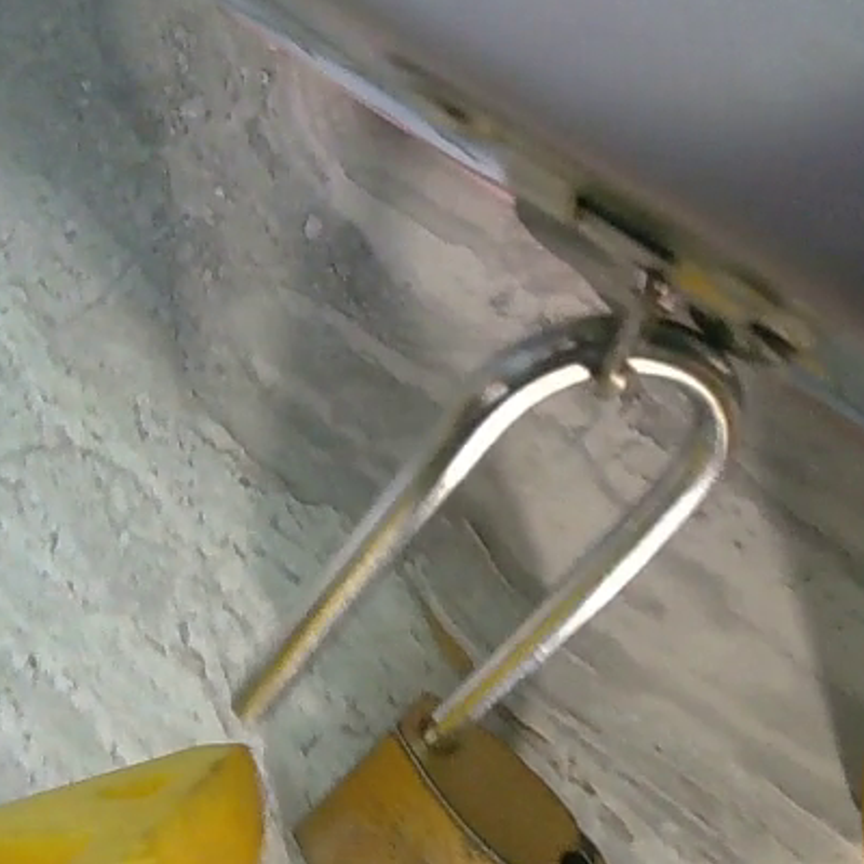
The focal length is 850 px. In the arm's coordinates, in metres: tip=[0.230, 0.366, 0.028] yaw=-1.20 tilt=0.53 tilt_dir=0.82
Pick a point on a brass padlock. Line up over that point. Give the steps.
Brass padlock: at (448, 856)
Going straight down, the gripper lands at: (584, 752)
Offset right in the picture ≈ -0.011 m
Offset up in the picture ≈ -0.006 m
Picture right, in the arm's axes = (cos(yaw), sin(yaw)) = (cos(-1.20), sin(-1.20)) = (0.362, -0.932)
Picture up, in the arm's axes = (-sin(yaw), cos(yaw)) = (0.932, 0.362)
Move = offset right * picture right + offset up * picture up = -0.011 * (0.362, -0.932) + (-0.006) * (0.932, 0.362) = (-0.010, 0.008) m
New position = tip + move = (0.230, 0.366) + (-0.010, 0.008) = (0.220, 0.374) m
Distance to move = sqrt((-0.010)^2 + 0.008^2) = 0.013 m
Already lined up (within 0.02 m)? 0.013 < 0.02, so yes
